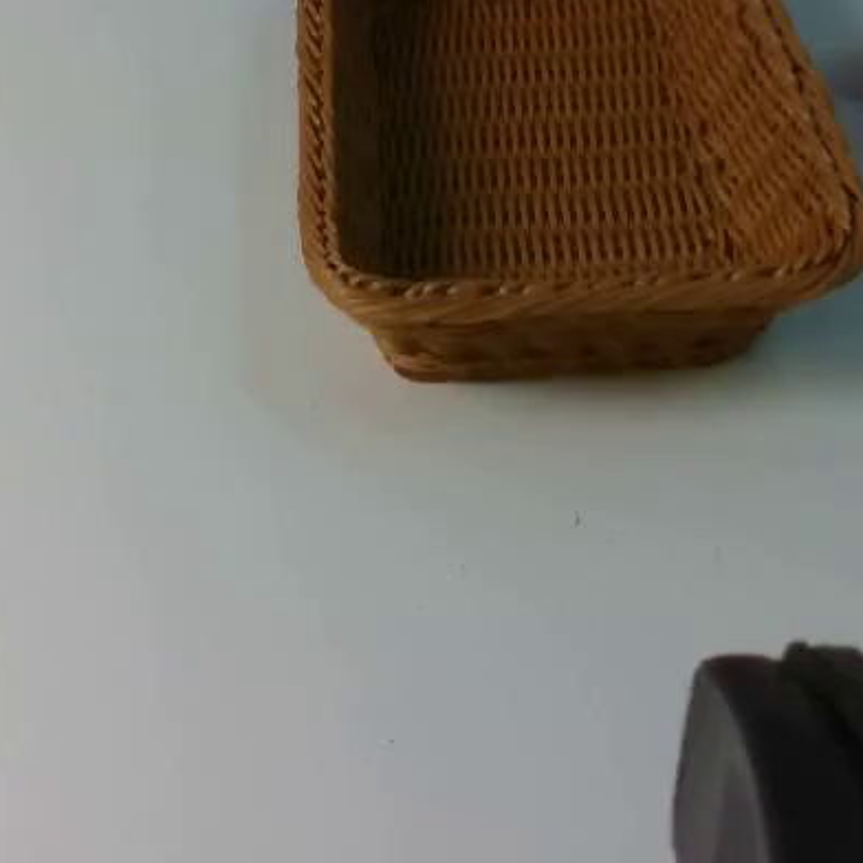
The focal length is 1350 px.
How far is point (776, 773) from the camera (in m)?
0.095
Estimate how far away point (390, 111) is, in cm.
62.2
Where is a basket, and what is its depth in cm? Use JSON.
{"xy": [569, 113], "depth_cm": 60.9}
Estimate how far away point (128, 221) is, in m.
0.603
